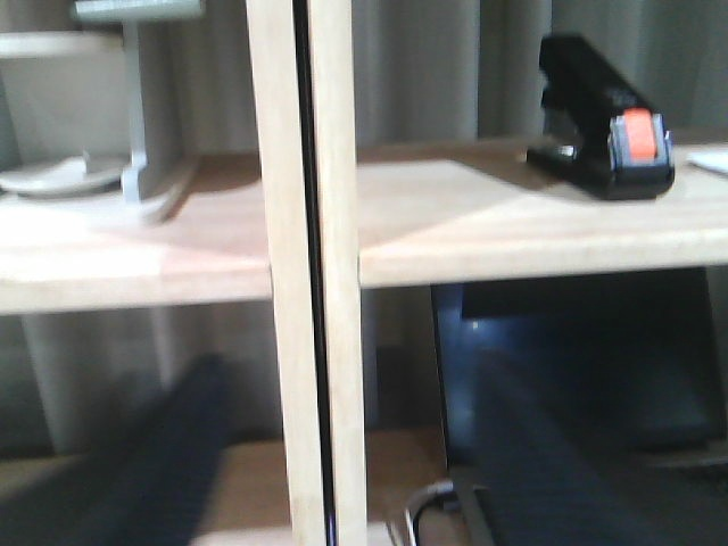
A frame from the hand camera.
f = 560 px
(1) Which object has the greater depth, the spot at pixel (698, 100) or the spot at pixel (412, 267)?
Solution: spot at pixel (698, 100)
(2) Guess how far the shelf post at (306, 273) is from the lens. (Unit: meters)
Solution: 0.264
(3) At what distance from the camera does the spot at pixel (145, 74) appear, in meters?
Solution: 0.417
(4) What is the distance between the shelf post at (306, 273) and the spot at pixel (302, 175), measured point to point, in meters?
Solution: 0.050
